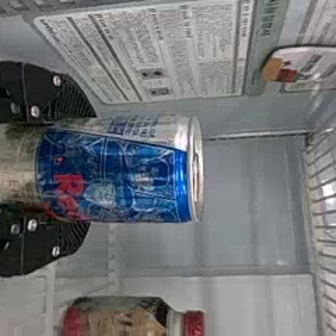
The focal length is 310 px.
**What's the extra depth of the spot at (304, 266) beyond the spot at (239, 100) (centimeters)?**
9.2

**The spot at (311, 17) — depth (centimeters)?**
18.6

**Looking from the camera, how much further away is the spot at (233, 280) than the printed white notice seen at (170, 55) (centimeters)?**
17.3

